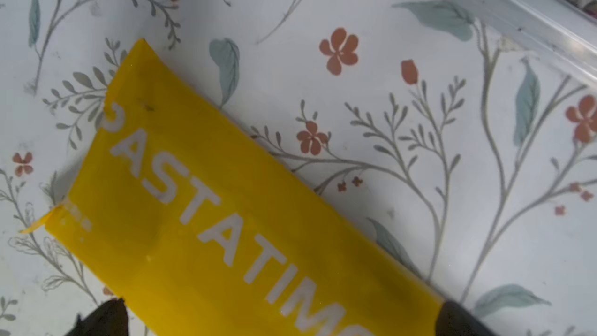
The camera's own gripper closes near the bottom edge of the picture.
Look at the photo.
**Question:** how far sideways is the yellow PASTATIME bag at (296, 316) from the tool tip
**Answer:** right 0.006 metres

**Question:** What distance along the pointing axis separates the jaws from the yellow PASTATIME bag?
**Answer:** ~0.009 metres

